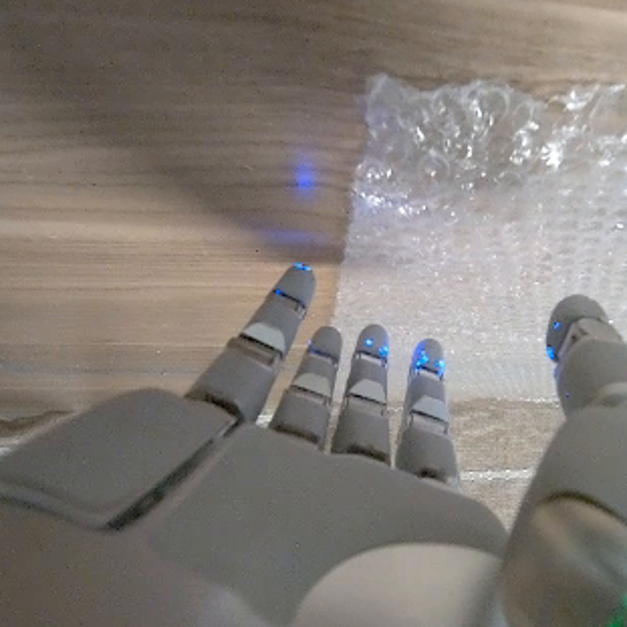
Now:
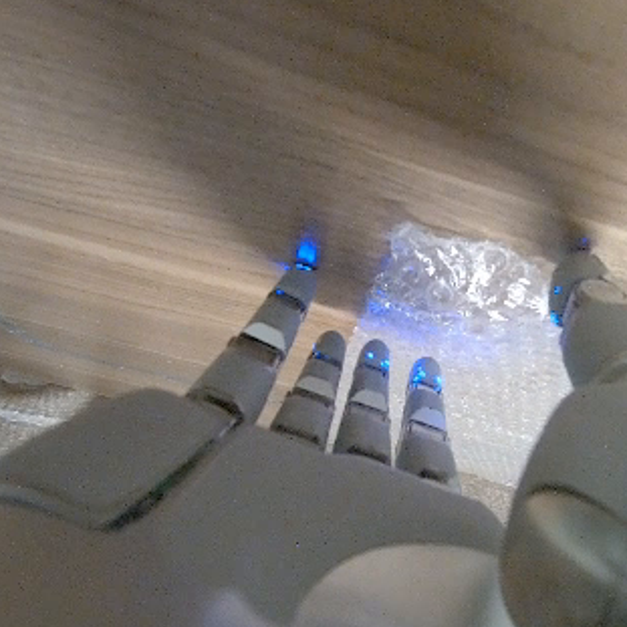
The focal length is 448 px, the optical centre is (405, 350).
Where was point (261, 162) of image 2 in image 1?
[189, 37]
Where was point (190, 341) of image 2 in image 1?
[174, 321]
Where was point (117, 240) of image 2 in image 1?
[58, 209]
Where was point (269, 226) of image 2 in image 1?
[221, 137]
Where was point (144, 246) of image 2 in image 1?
[90, 209]
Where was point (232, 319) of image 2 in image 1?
[211, 280]
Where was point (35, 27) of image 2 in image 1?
out of view
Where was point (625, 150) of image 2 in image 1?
out of view
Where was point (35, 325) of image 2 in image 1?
[9, 347]
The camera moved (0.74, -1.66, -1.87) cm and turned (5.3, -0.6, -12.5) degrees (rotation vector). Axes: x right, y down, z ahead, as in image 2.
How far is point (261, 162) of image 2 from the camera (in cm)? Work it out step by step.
In image 1: (189, 37)
Lens distortion: small, but non-square pixels can throw off triangulation
Depth ≈ 13.2 cm
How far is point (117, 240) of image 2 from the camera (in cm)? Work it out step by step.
In image 1: (58, 209)
Lens distortion: small, but non-square pixels can throw off triangulation
Depth ≈ 19.7 cm
